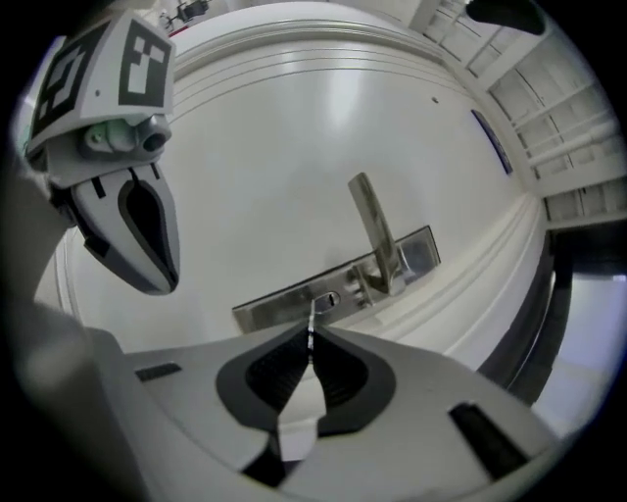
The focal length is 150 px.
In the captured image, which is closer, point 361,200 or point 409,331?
point 361,200

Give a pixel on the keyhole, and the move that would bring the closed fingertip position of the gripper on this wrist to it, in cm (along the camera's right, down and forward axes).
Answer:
[331, 300], offset (3.1, 1.5, 7.8)

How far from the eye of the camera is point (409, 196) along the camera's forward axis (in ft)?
0.701

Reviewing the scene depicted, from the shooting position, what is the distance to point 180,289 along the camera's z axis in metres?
0.183

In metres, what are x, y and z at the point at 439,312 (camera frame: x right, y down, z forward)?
(0.186, 0.094, 0.168)

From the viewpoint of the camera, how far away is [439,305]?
17.2cm

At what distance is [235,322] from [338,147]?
0.311 m

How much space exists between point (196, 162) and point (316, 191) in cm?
21.7

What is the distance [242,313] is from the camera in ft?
0.593

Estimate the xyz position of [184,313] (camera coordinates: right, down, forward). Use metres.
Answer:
(-0.206, 0.104, 0.181)

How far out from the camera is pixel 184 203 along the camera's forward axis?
19.0 centimetres

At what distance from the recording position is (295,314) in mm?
182

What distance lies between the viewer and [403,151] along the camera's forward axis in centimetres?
21.8

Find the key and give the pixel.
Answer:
[311, 319]

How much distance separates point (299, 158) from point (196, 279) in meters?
0.242

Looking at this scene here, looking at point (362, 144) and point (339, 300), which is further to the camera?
point (362, 144)

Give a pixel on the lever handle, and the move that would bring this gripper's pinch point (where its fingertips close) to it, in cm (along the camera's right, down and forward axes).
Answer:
[374, 230], offset (6.7, -7.0, 3.2)

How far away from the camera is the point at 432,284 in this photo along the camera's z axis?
0.629ft

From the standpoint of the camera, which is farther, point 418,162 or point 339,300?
point 418,162

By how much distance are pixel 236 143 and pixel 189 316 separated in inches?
11.45
